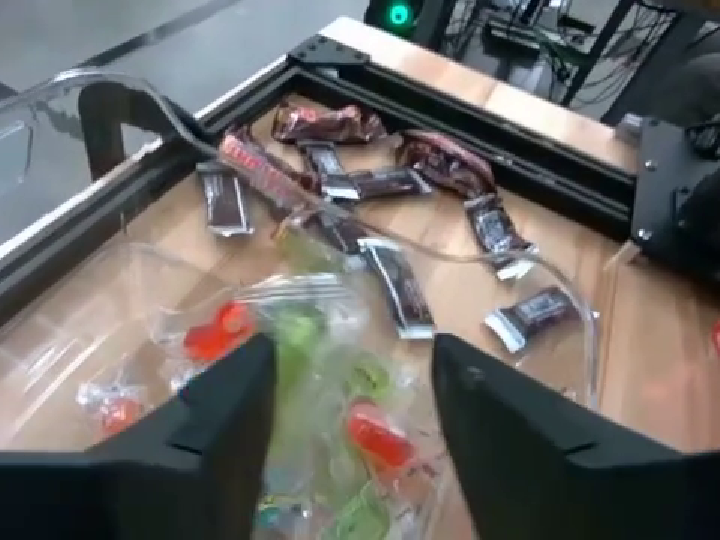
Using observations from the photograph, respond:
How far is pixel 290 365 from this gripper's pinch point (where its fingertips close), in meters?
0.15

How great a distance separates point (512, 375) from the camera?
0.08 metres

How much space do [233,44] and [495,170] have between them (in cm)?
220.1

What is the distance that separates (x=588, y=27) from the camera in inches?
97.81

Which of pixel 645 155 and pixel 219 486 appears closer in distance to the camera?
pixel 219 486

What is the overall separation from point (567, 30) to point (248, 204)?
272.4 centimetres

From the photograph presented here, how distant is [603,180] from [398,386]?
0.935 ft

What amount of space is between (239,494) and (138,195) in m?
0.28

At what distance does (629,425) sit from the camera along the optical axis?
29.9 centimetres

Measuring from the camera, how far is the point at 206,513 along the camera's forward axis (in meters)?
0.06

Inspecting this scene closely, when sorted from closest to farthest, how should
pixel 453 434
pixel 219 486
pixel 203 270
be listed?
pixel 219 486, pixel 453 434, pixel 203 270

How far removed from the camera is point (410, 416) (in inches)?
10.24

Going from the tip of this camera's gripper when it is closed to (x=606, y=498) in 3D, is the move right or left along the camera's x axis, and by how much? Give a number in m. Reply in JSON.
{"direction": "right", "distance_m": 0.027}

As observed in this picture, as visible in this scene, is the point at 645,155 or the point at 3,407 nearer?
the point at 3,407

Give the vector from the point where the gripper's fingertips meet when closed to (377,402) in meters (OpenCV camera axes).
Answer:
(0.009, 0.050, 0.148)

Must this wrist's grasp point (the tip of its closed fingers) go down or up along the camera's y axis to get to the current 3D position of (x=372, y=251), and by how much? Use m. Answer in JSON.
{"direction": "up", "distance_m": 0.032}

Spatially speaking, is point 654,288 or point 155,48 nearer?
point 654,288

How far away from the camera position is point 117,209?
294 mm

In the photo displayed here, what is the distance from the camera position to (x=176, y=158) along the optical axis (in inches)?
13.09

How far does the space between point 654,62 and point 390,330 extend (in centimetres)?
128.6

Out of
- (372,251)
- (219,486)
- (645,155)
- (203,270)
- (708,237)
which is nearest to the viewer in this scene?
(219,486)

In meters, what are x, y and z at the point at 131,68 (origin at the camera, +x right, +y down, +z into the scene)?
(-0.952, -0.840, 1.933)

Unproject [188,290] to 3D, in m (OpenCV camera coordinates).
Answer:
(-0.103, 0.012, 0.281)

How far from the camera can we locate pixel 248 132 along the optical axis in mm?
367

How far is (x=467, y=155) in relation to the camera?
401 millimetres

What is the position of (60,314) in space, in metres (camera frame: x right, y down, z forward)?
(-0.164, 0.024, 0.251)

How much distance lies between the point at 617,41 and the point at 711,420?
2.42m
